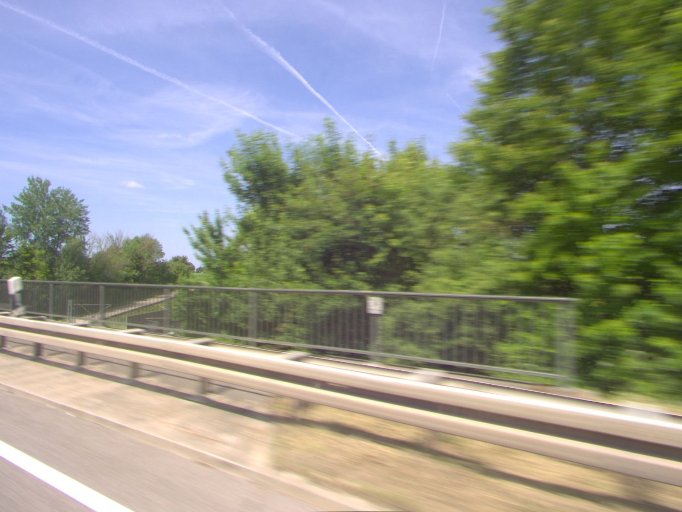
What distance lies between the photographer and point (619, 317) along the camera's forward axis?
5774mm

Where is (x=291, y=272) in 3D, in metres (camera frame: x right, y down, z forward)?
(-1.19, 0.38, 10.21)

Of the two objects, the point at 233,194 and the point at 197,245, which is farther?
the point at 197,245

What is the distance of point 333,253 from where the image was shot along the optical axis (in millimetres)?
11259

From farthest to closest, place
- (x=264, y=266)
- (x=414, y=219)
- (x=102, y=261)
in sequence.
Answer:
(x=102, y=261), (x=264, y=266), (x=414, y=219)

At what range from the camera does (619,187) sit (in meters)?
5.58

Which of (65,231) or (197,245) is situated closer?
(197,245)

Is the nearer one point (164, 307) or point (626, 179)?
point (626, 179)

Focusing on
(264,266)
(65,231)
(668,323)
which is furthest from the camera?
(65,231)

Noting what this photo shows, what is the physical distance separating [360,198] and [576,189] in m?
3.91

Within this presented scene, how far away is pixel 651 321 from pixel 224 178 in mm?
9529

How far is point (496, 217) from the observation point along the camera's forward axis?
7.16m

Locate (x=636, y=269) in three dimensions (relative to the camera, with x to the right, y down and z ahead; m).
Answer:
(4.05, 0.18, 5.53)

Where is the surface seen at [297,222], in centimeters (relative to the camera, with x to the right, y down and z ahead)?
(-97, -71, 945)

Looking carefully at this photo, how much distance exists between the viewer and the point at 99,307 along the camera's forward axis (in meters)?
10.2

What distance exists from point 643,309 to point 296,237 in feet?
23.6

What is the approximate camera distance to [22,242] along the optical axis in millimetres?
60398

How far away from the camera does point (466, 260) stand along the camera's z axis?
7.32 metres

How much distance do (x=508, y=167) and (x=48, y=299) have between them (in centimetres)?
1176

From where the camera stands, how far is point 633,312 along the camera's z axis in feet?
17.6

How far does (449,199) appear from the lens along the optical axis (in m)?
7.90

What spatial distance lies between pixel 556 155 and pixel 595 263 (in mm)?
1662

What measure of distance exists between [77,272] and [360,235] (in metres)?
63.6
